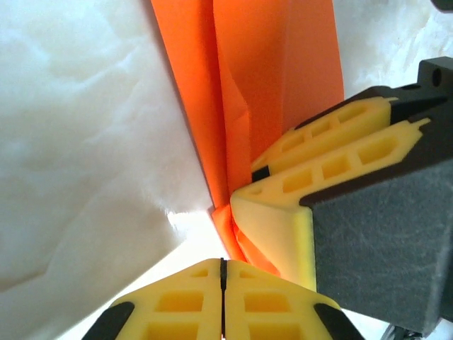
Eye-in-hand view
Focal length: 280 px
what sideways move puts the gripper in line with the orange sheet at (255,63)? Right by 12 mm.
Suppose you drive the end effector forward by 30 mm. Would you still come up short of the orange sheet? Yes.
tell me up or down in the wrist image to point at the orange sheet Up.
